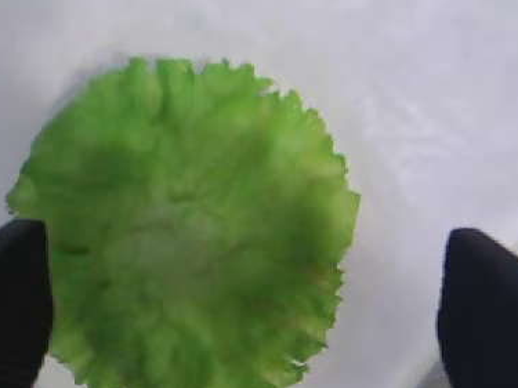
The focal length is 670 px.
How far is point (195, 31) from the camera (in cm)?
24.1
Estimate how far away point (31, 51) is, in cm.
25.0
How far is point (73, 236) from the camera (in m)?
0.225
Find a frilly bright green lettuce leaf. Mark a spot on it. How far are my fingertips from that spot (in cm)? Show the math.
Where the fingertips would meet: pixel (252, 258), depth ≈ 12.2 cm
Frilly bright green lettuce leaf: pixel (194, 202), depth ≈ 22.0 cm
Ahead = object depth - fingertip depth = 22.0 - 12.2 = 9.8 cm
Right of the fingertips ≈ -2.0 cm
Down from the fingertips ≈ 0.2 cm
Straight-line distance = sqrt(ahead^2 + right^2 + down^2) = sqrt(9.8^2 + (-2.0)^2 + 0.2^2) = 10.0 cm
